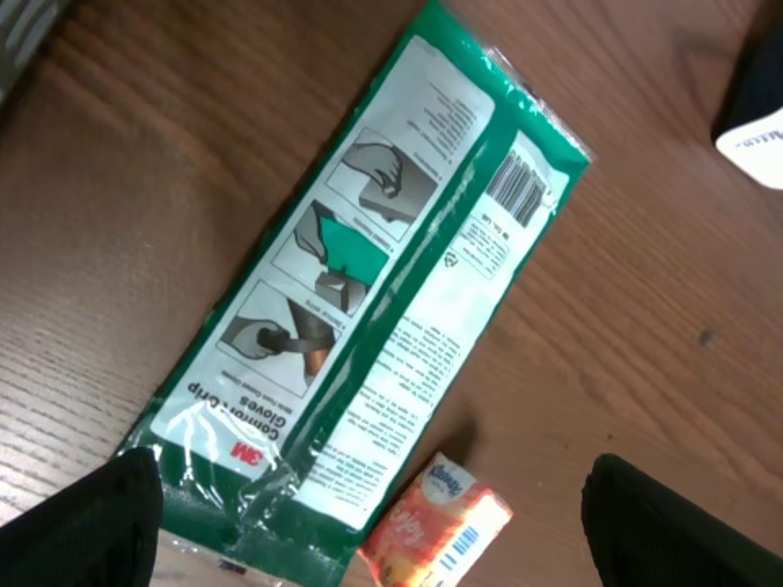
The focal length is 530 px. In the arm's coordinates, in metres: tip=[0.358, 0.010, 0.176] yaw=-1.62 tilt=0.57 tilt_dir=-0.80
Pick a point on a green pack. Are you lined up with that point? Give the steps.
Green pack: at (283, 421)
Spot straight below the gripper: (229, 344)
Error right in the picture: about 0.026 m
Error up in the picture: about -0.040 m
Picture right, in the arm's axes = (cos(yaw), sin(yaw)) = (cos(-1.62), sin(-1.62)) = (-0.049, -0.999)
Picture up, in the arm's axes = (-sin(yaw), cos(yaw)) = (0.999, -0.049)
Move = error right * picture right + error up * picture up = 0.026 * (-0.049, -0.999) + (-0.040) * (0.999, -0.049) = (-0.041, -0.024) m
Goal = tip + move = (0.358, 0.010) + (-0.041, -0.024) = (0.317, -0.014) m
Length of the move = sqrt((-0.041)^2 + (-0.024)^2) = 0.048 m
Lined up (within 0.02 m)? 0.048 >= 0.02, so no
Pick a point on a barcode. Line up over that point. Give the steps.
Barcode: at (519, 188)
Spot straight below the gripper: (229, 344)
Error right in the picture: about 0.164 m
Error up in the picture: about 0.085 m
Picture right, in the arm's axes = (cos(yaw), sin(yaw)) = (cos(-1.62), sin(-1.62)) = (-0.049, -0.999)
Picture up, in the arm's axes = (-sin(yaw), cos(yaw)) = (0.999, -0.049)
Move = error right * picture right + error up * picture up = 0.164 * (-0.049, -0.999) + 0.085 * (0.999, -0.049) = (0.077, -0.168) m
Goal = tip + move = (0.358, 0.010) + (0.077, -0.168) = (0.435, -0.158) m
Length of the move = sqrt(0.077^2 + (-0.168)^2) = 0.185 m
Already lined up (within 0.02 m)? 0.185 >= 0.02, so no
